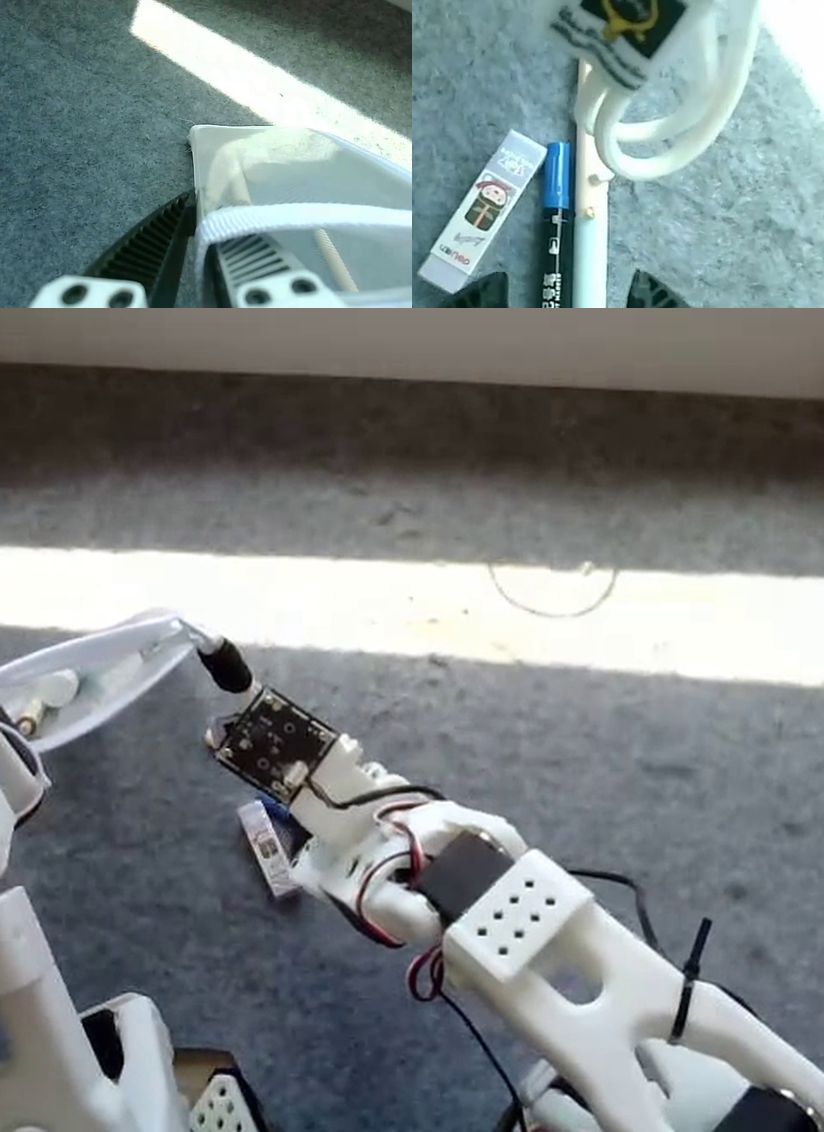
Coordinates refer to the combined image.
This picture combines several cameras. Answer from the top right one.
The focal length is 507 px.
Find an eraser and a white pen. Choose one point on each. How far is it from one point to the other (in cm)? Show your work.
Eraser: at (483, 211), depth ≈ 17.5 cm
White pen: at (587, 293), depth ≈ 17.9 cm
Gap across the image ≈ 4.6 cm
Depth gap = 17.9 - 17.5 = 0.4 cm
Distance = √(gap across the image² + depth gap²) = √(4.6² + 0.4²) = 4.6 cm
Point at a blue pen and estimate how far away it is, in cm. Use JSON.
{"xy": [553, 293], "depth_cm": 17.8}
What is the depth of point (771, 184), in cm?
20.5
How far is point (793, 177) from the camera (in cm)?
20.6
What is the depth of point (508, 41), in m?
0.204
